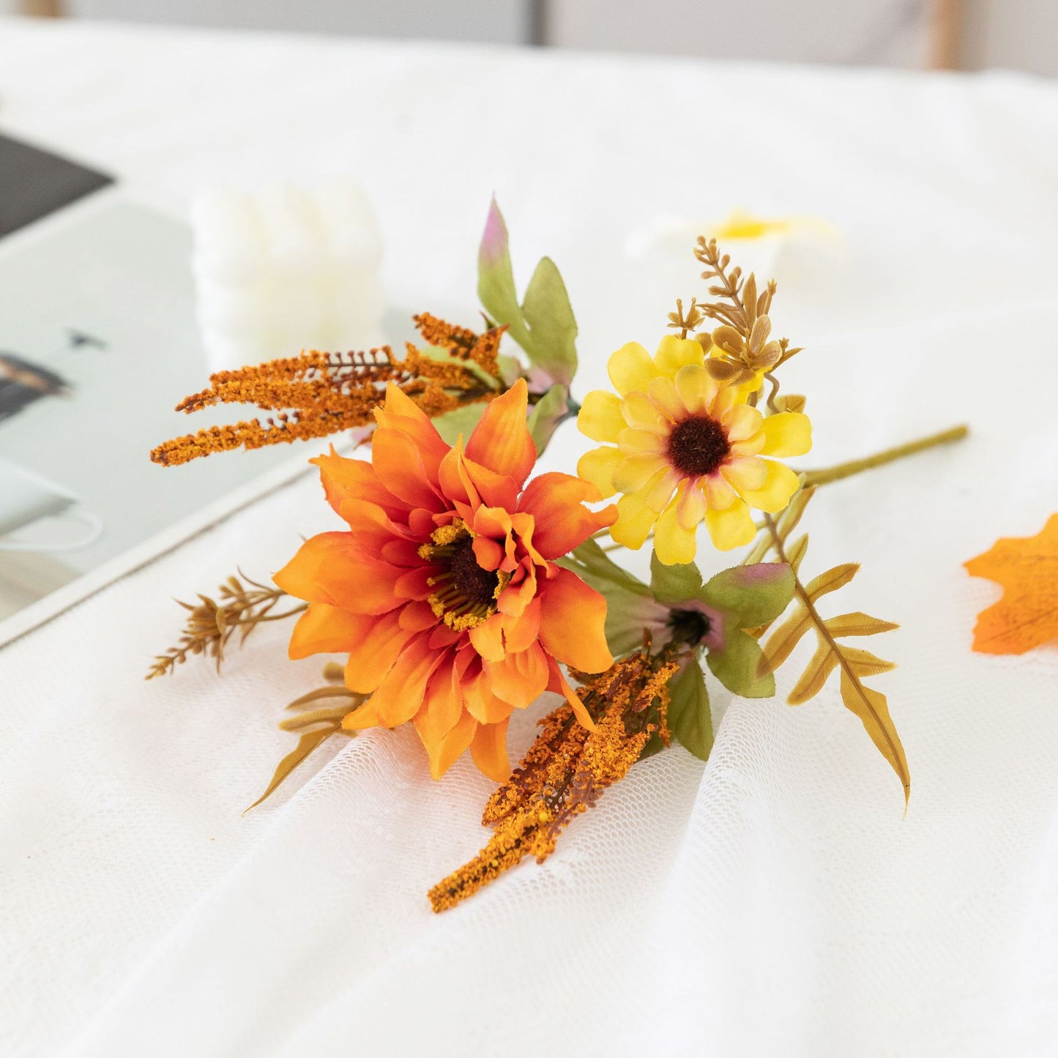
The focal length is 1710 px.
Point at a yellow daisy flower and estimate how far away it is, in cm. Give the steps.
Pixel: (684, 451)
Edge pixels: (596, 389), (774, 512)
Span in the image = √((774 − 596)² + (512 − 389)²) = 216 px
Actual span ≈ 5.4 cm
Depth = focal length × actual span / span in the image = 1710 × 5.4 / 216 = 42.8 cm
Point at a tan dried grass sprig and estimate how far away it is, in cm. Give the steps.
Pixel: (222, 621)
Edge pixels: (146, 676), (280, 589)
Span in the image = √((280 − 146)² + (676 − 589)²) = 160 px
Actual span ≈ 4.6 cm
Depth = focal length × actual span / span in the image = 1710 × 4.6 / 160 = 49.2 cm
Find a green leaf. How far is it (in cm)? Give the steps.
Pixel: (537, 307)
Edge pixels: (485, 222), (572, 379)
Span in the image = √((572 − 485)² + (379 − 222)²) = 179 px
Actual span ≈ 5.1 cm
Depth = focal length × actual span / span in the image = 1710 × 5.1 / 179 = 48.7 cm
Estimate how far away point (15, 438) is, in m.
0.596
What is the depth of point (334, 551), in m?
0.424
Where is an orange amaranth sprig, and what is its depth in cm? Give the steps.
Pixel: (337, 389)
Edge pixels: (154, 449), (496, 354)
Span in the image = √((496 − 154)² + (449 − 354)²) = 355 px
Actual span ≈ 9.8 cm
Depth = focal length × actual span / span in the image = 1710 × 9.8 / 355 = 47.2 cm
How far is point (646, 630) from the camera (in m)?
0.450
